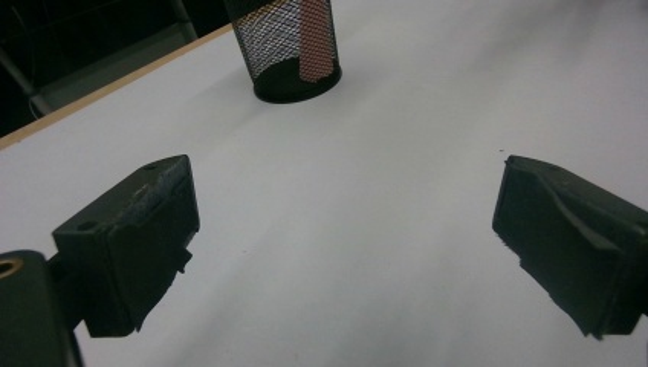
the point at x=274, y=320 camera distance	14.4 cm
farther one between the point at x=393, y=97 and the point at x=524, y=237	the point at x=393, y=97
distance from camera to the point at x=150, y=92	35.8 cm
